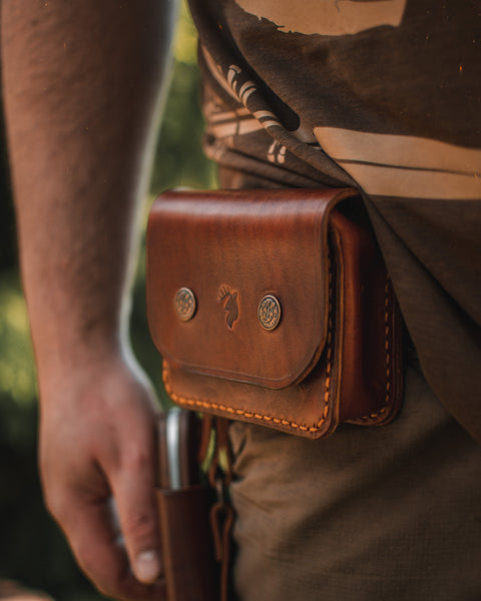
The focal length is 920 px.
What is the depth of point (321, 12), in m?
0.436
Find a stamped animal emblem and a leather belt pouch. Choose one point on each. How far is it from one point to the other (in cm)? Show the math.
Stamped animal emblem: pixel (229, 305), depth ≈ 48.7 cm
Leather belt pouch: pixel (274, 308), depth ≈ 46.0 cm
Difference in the image plane ≈ 2.2 cm
Depth difference = 48.7 - 46.0 = 2.7 cm
Straight-line distance = sqrt(difference in the image plane^2 + depth difference^2) = sqrt(2.2^2 + 2.7^2) = 3.5 cm
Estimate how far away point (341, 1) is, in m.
0.428
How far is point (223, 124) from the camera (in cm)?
51.1
